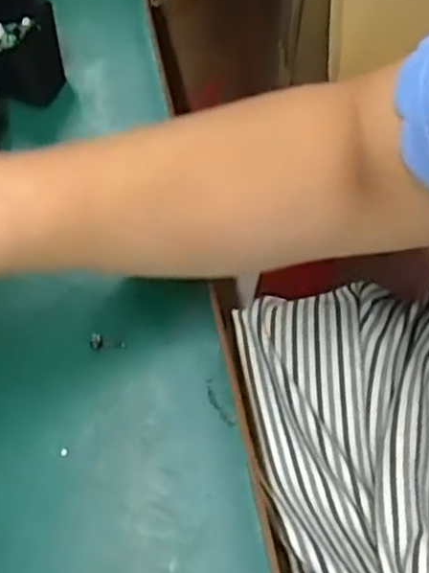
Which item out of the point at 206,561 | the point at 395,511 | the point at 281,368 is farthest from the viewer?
the point at 281,368

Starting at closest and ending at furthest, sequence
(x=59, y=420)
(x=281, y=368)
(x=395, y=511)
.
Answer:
(x=59, y=420)
(x=395, y=511)
(x=281, y=368)

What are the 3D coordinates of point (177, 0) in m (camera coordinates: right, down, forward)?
(-0.040, -0.291, 0.739)

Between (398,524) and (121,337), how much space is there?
0.687 feet

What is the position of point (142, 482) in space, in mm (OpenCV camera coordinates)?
(-33, 90, 307)

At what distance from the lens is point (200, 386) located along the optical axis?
12.93 inches

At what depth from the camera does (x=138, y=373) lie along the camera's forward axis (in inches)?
13.08

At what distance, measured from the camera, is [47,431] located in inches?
12.59

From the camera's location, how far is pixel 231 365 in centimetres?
33.8

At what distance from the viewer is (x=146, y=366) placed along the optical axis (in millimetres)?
334

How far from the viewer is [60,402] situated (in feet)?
1.067

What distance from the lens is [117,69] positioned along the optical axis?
0.419 metres

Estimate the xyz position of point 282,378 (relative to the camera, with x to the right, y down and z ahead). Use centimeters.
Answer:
(4.7, 6.5, 47.8)

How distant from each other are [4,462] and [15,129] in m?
0.194

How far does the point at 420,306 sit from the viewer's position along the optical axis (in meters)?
0.482

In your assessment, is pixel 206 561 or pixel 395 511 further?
pixel 395 511

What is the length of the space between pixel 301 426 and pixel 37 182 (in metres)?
0.273

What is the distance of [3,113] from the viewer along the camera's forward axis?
15.93 inches

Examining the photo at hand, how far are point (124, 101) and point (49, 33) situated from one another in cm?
5.4

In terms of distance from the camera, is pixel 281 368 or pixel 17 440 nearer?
pixel 17 440

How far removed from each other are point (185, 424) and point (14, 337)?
0.097 metres
